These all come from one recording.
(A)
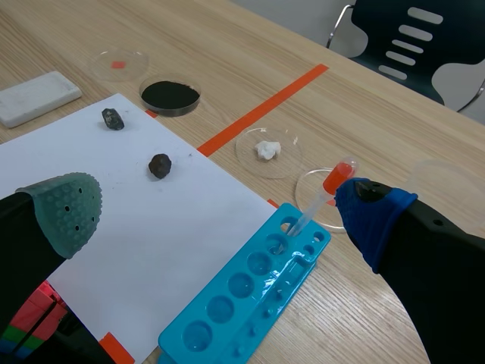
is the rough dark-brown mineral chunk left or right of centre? Left.
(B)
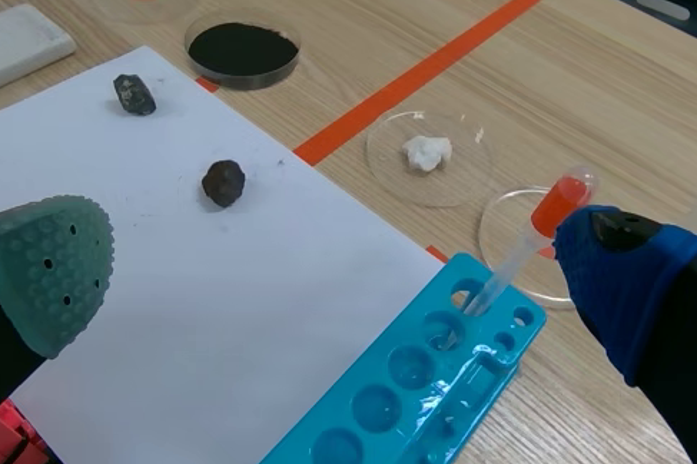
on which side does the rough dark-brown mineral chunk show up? Left.
